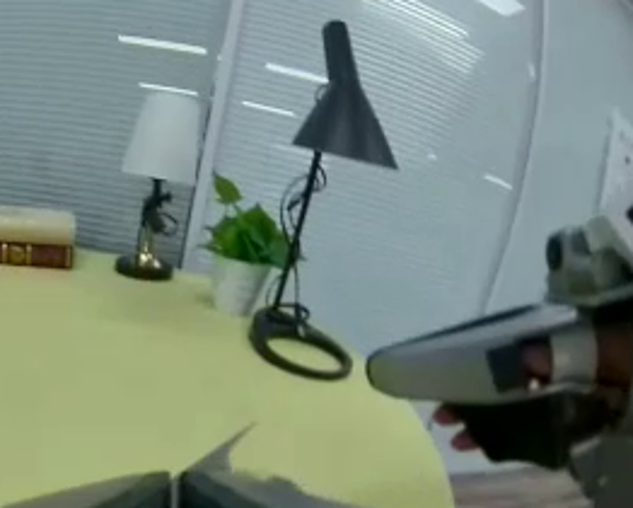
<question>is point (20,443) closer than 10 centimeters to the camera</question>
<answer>no</answer>
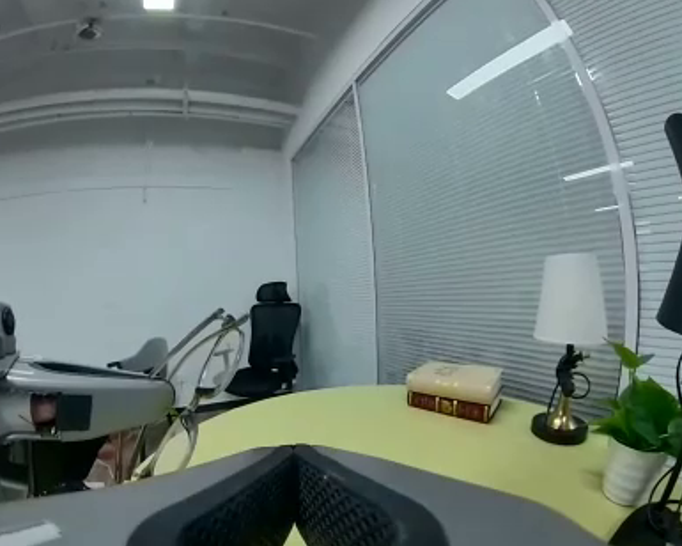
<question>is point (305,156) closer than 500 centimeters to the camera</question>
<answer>yes</answer>
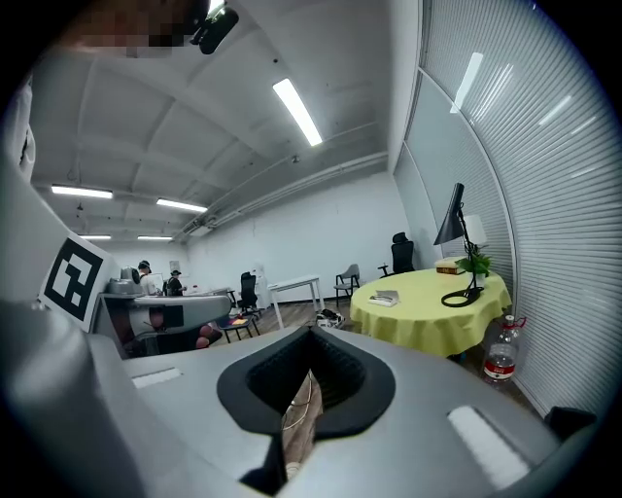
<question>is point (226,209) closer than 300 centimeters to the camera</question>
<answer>no</answer>
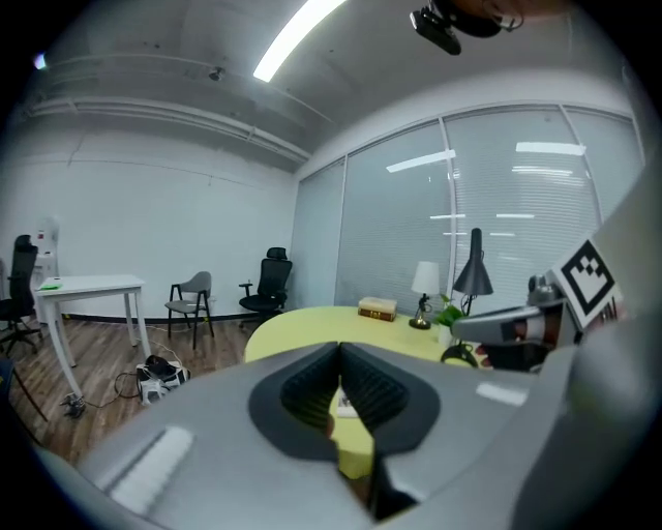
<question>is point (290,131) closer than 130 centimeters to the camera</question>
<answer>no</answer>
